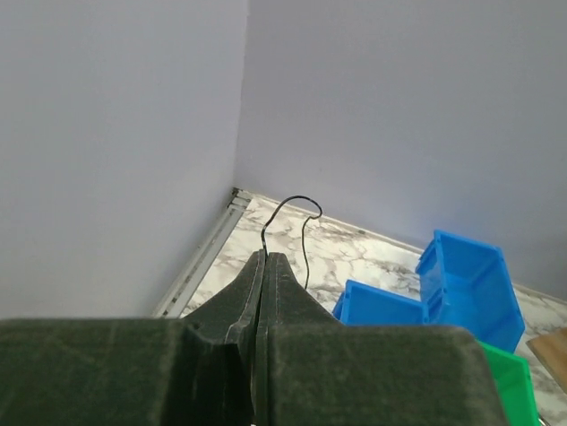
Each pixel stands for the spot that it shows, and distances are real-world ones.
Let me check the distance from point (436, 26) to point (90, 244). A rough figure will do. Answer: ~638mm
Which has the lower depth value, point (246, 137) or point (460, 51)? Answer: point (460, 51)
For this image, determine the depth of point (137, 92). A rough figure will do. Answer: ~426mm
